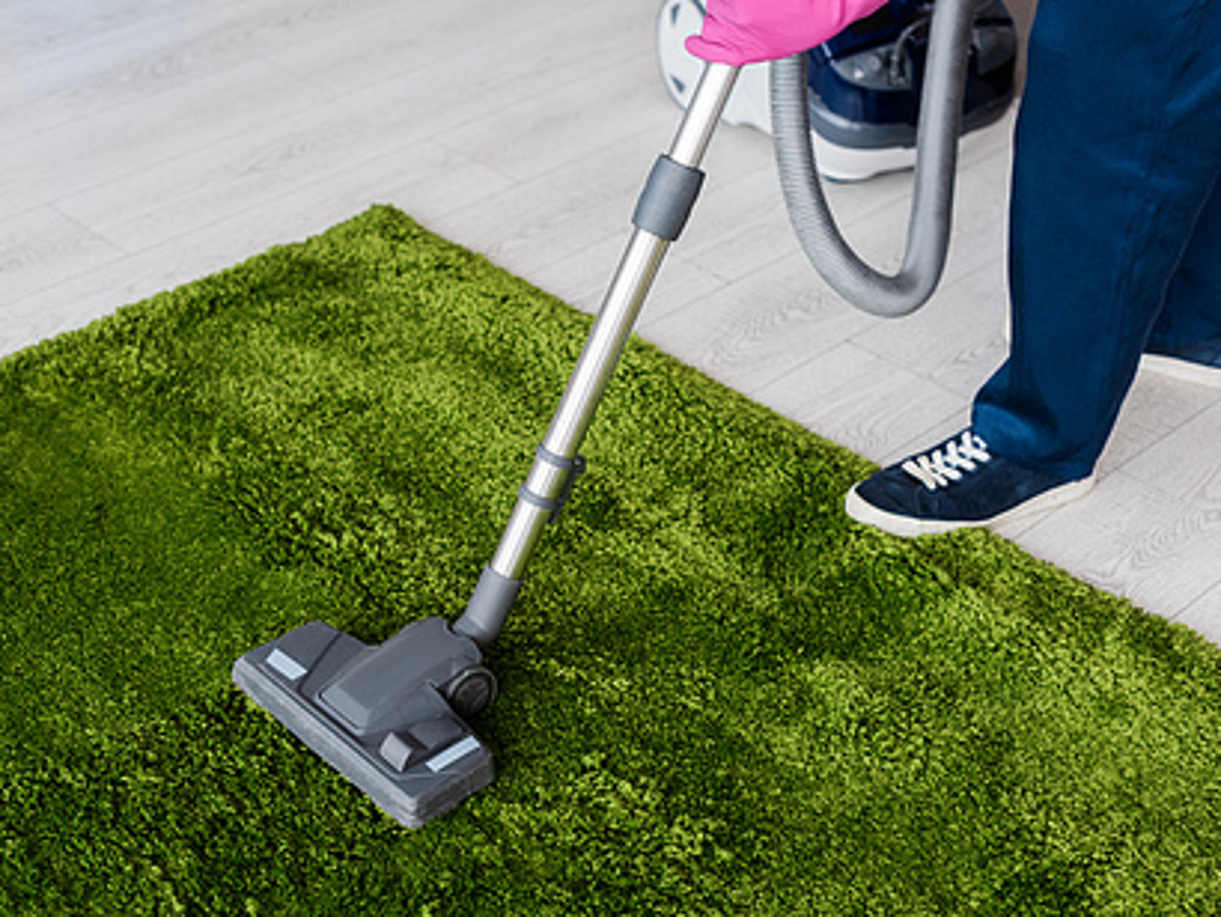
The distance from the camera to the white sneaker sole near (957, 525) is 256 cm.
The direct distance between the metal telescopic wand near (603, 355) and the white sneaker sole near (957, 525) works out to 55 cm.
In this image, the depth of the metal telescopic wand near (603, 355) is roughly 220 cm.
Checking the navy blue sneaker near (957, 489) against the vacuum cleaner nozzle near (382, 710), the one with less depth is the vacuum cleaner nozzle.
Given the point at (805, 689) and the point at (278, 230), the farther one from the lens is the point at (278, 230).
From the viewpoint of this photo, the point at (376, 775) is 218 cm away.
The distance separating the navy blue sneaker near (957, 489) and the point at (805, 689) is roughly 35 cm.
The photo places the point at (832, 588) at a depth of 249 cm.
